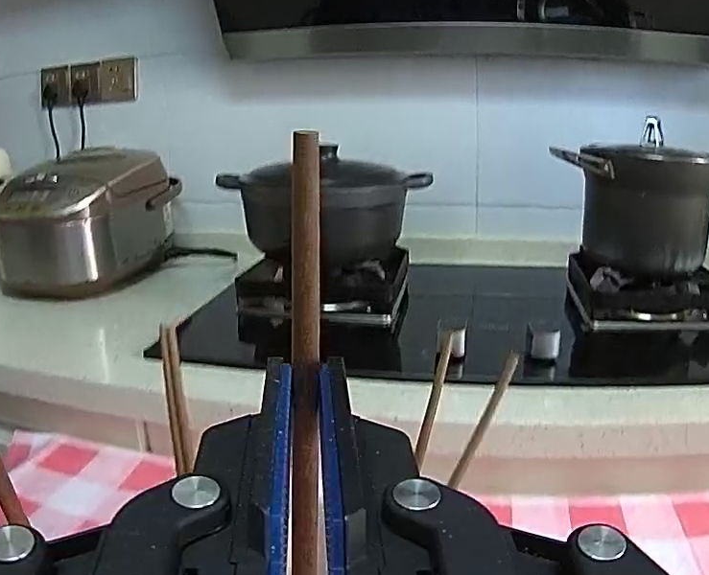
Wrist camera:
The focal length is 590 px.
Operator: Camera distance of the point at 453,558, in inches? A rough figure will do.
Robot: In camera coordinates, the point at 453,558 has a depth of 3 inches.
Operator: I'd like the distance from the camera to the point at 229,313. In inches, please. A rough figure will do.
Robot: From the lens, the point at 229,313 is about 31 inches away.
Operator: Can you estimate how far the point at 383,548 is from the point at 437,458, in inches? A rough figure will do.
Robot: Taking depth into account, the point at 437,458 and the point at 383,548 are 20 inches apart.
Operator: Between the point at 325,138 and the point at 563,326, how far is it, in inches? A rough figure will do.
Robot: The distance separating the point at 563,326 and the point at 325,138 is roughly 23 inches.
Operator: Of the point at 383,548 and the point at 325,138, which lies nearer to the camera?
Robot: Comparing the point at 383,548 and the point at 325,138, the smaller distance from the camera belongs to the point at 383,548.
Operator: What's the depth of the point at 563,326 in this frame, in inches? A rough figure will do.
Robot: Along the camera's viewing axis, the point at 563,326 is 29 inches out.
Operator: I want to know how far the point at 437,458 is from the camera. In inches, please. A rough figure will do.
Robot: In this image, the depth of the point at 437,458 is roughly 22 inches.
